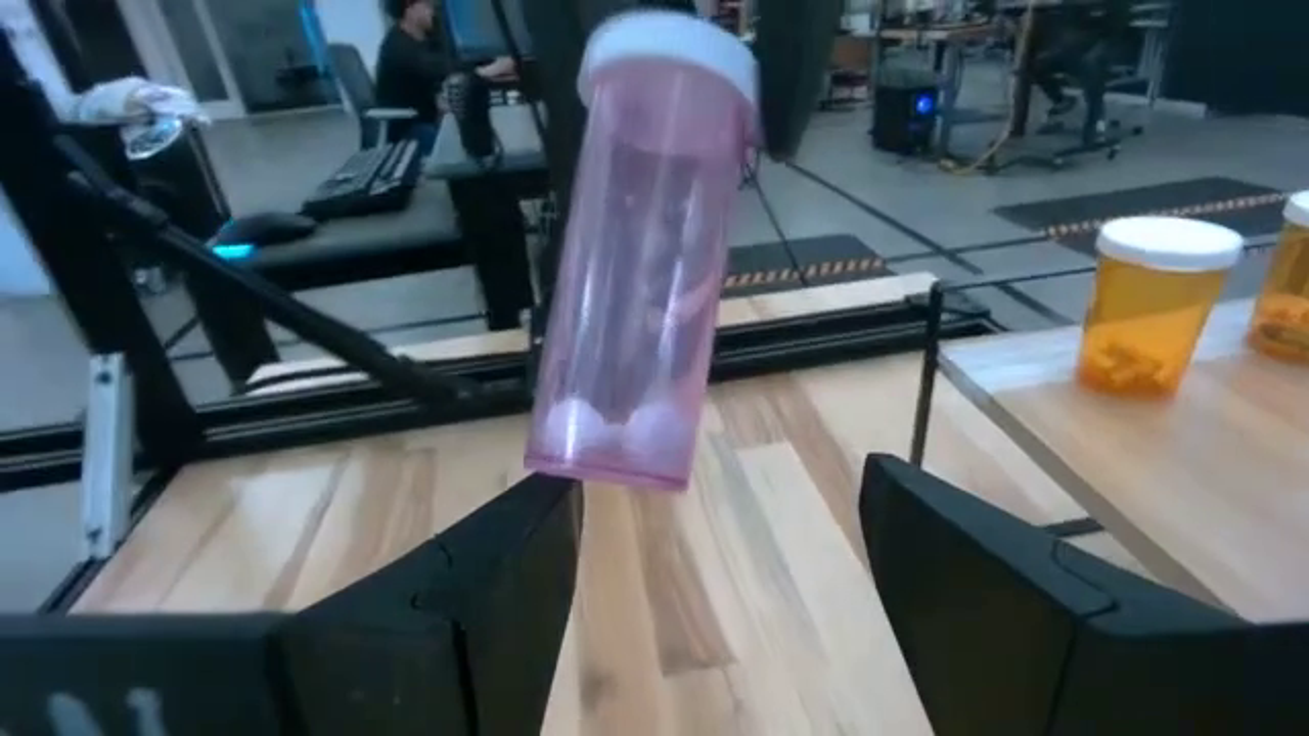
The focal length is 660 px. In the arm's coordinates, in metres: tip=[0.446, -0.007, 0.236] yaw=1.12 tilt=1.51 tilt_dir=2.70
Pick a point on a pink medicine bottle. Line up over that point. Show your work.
Pink medicine bottle: at (637, 268)
Where the gripper would land: (728, 483)
Offset right in the image ≈ -0.010 m
Offset up in the image ≈ -0.006 m, ignoring height (the point only appears above the landing spot because of the viewpoint)
Image right, in the arm's axes = (cos(yaw), sin(yaw)) = (cos(1.12), sin(1.12)) = (0.436, 0.900)
Image up, in the arm's axes = (-sin(yaw), cos(yaw)) = (-0.900, 0.436)
Move = offset right × image right + offset up × image up = -0.010 × (0.436, 0.900) + (-0.006) × (-0.900, 0.436) = (0.001, -0.012) m
Target = tip + move = (0.446, -0.007) + (0.001, -0.012) = (0.447, -0.019) m
Length of the move = √(0.001² + (-0.012)²) = 0.012 m
Lined up to begin with (within 0.02 m)? 0.012 < 0.02, so yes
